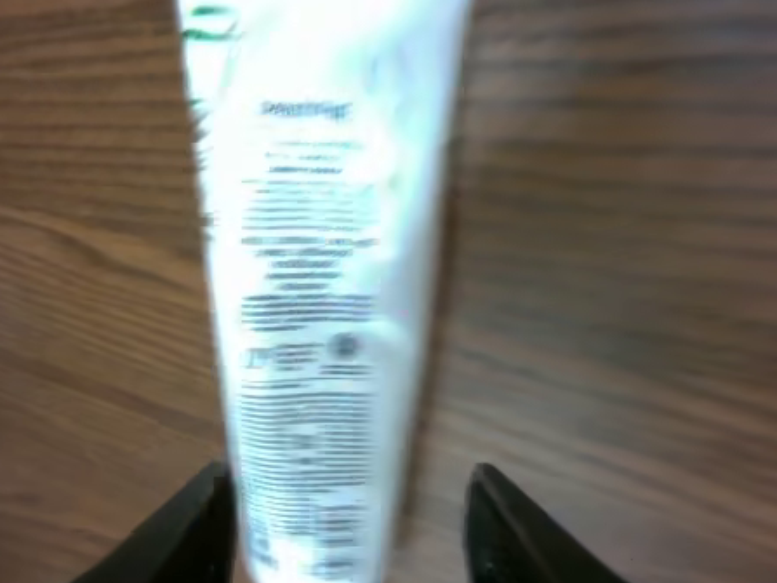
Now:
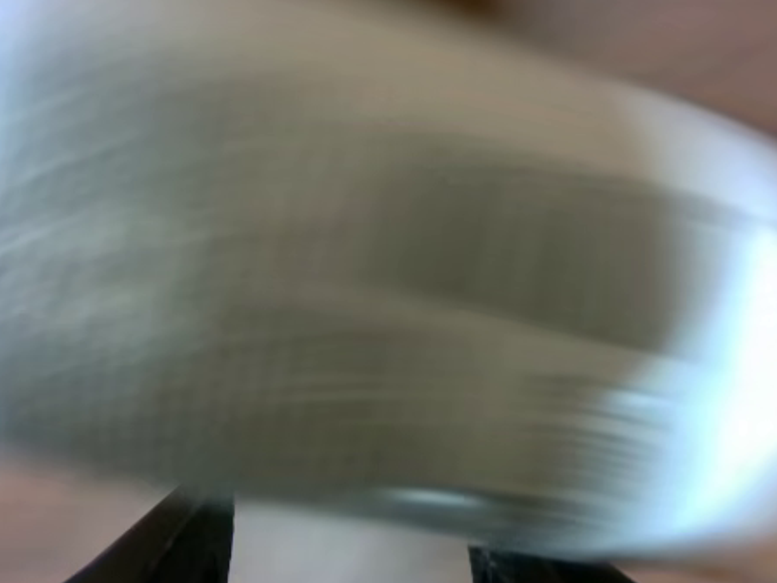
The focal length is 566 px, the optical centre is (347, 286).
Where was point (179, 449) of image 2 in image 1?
[468, 482]
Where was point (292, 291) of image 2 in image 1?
[555, 406]
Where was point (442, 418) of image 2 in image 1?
[636, 501]
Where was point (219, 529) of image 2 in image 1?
on the gripper
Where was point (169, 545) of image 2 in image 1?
on the gripper
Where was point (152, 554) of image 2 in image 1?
on the gripper
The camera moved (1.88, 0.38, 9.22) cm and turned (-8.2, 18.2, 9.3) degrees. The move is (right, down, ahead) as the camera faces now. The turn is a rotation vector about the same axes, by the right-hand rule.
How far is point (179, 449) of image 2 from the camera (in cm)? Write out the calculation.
Match in image 1: (468, 482)
Lens distortion: small
With the camera's turn undone = (468, 482) rotated by (8.2, -18.2, -9.3) degrees = (308, 385)
Shift in x = 308 − 179 = 129 px
Pixels from centre = 308 − 347 = -39 px
Depth = (focal length × move right − pixels from centre × move ahead) / shift = (566 × 1.88 − (-39) × 9.22) / 129 = (1064.08 − (-359.58)) / 129 = 1423.66 / 129 = 11.0 cm
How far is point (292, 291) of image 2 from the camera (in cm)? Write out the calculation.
Match in image 1: (555, 406)
Lens distortion: small
With the camera's turn undone = (555, 406) rotated by (8.2, -18.2, -9.3) degrees = (374, 300)
Shift in x = 374 − 292 = 82 px
Pixels from centre = 374 − 347 = 27 px
Depth = (focal length × move right − pixels from centre × move ahead) / shift = (566 × 1.88 − 27 × 9.22) / 82 = (1064.08 − 248.94) / 82 = 815.14 / 82 = 9.9 cm
